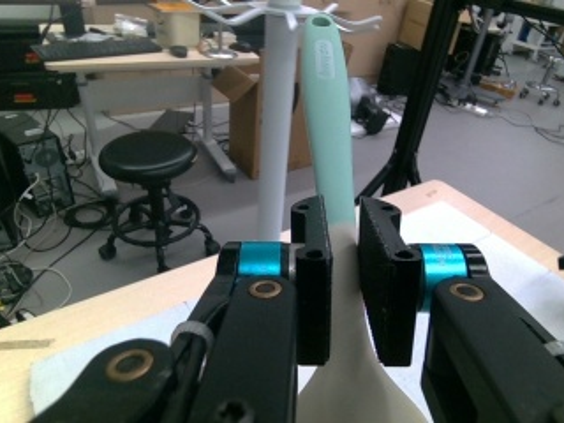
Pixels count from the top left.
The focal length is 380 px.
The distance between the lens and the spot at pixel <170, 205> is 162 cm.
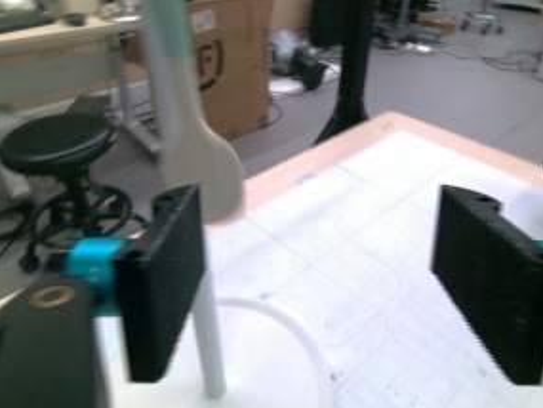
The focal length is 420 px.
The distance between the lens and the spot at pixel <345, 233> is 57 cm.
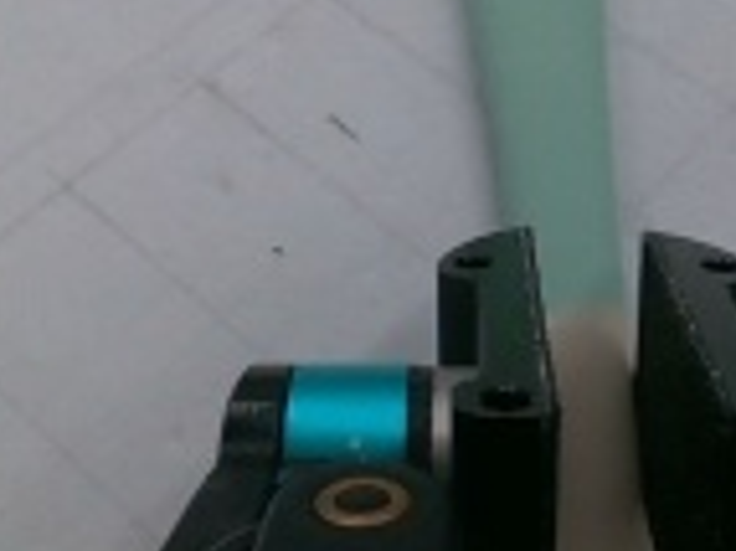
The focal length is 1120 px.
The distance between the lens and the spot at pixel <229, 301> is 12 cm.
